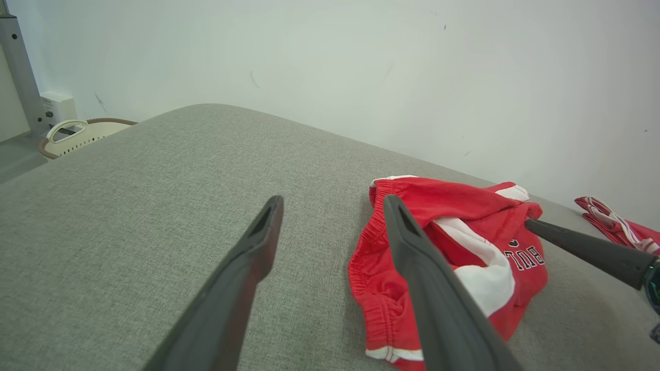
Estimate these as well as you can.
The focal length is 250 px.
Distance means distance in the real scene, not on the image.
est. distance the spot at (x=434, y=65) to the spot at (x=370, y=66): 13.4 centimeters.
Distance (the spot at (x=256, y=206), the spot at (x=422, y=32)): 48.7 centimeters.
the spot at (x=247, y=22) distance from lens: 52.7 centimeters.
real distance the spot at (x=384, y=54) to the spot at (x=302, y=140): 29.6 centimeters.
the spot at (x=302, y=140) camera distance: 37.7 centimeters.
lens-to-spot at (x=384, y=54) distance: 52.3 centimeters.
